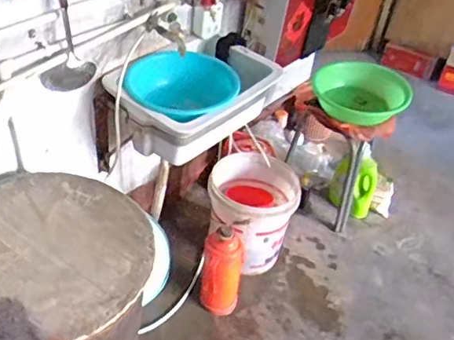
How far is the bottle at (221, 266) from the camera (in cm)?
163.0
